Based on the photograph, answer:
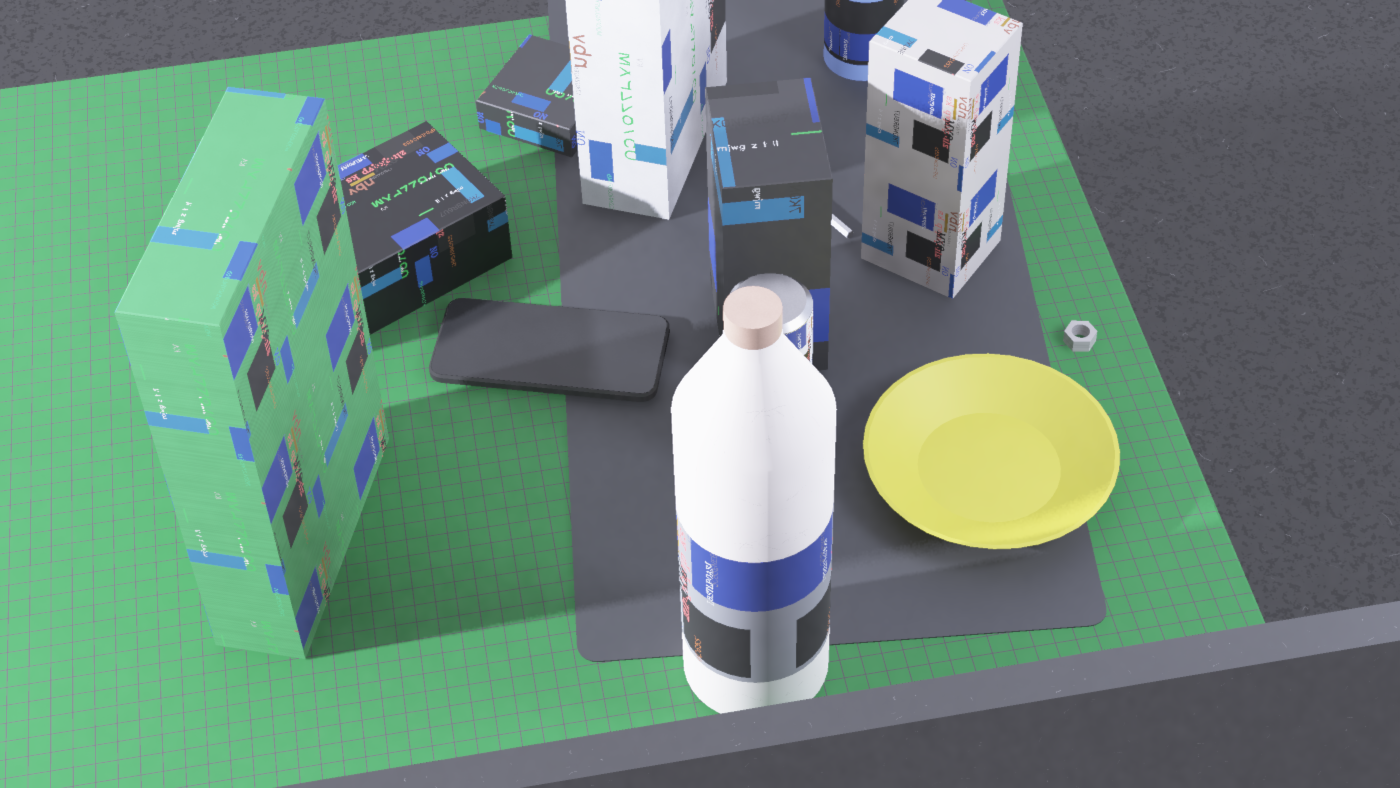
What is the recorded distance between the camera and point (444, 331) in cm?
160.4

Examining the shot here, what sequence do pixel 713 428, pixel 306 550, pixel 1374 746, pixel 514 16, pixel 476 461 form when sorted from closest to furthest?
1. pixel 1374 746
2. pixel 713 428
3. pixel 306 550
4. pixel 476 461
5. pixel 514 16

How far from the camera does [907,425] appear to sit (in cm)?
153.5

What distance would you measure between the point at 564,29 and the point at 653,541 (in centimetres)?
51.1

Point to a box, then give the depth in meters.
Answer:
(769, 193), 1.454 meters

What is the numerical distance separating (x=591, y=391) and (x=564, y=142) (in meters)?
0.240

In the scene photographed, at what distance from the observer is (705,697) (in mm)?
1402

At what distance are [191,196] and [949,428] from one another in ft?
1.739

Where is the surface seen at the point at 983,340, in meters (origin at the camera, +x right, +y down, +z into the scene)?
(0.193, -0.036, 1.598)

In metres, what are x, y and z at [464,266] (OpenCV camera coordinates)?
(-0.164, -0.089, 1.634)

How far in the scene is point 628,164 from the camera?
1.653 metres

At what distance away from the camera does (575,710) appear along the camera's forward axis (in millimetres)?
1408

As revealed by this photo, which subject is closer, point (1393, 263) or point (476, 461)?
point (476, 461)

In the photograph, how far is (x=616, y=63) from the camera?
1585mm

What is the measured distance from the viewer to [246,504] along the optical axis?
1.327 m

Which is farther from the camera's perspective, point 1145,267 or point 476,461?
point 1145,267

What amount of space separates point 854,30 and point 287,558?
0.630 m

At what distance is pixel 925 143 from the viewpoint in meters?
1.537
